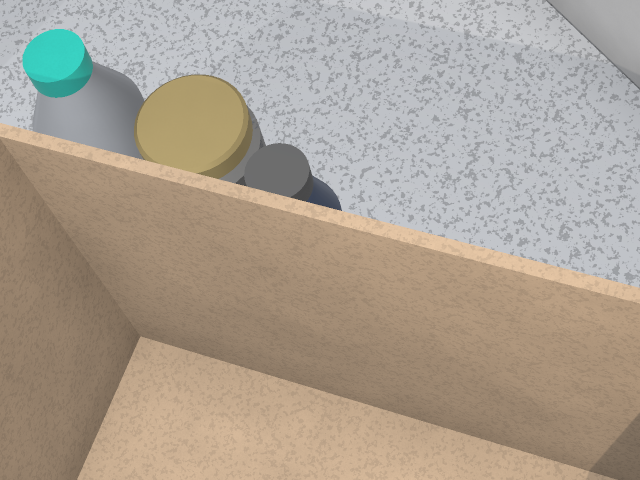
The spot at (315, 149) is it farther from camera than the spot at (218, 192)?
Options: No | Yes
Yes
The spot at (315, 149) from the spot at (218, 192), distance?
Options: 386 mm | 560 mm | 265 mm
265 mm
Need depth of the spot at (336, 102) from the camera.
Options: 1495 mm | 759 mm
759 mm
